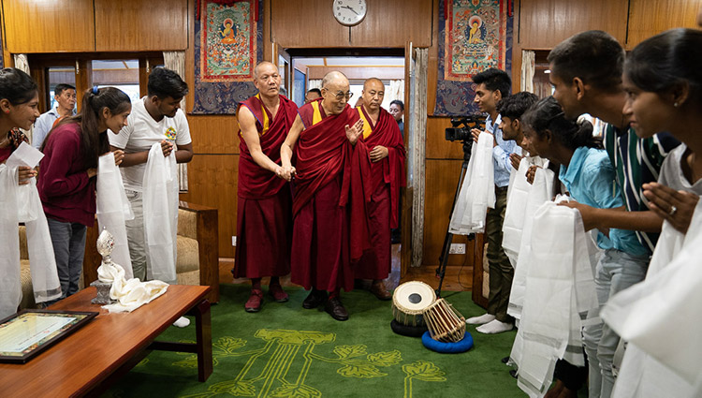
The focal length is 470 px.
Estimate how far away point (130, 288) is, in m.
1.995
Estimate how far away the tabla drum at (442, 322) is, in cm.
257.0
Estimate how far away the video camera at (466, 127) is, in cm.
325.6
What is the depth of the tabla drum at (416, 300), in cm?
273.8
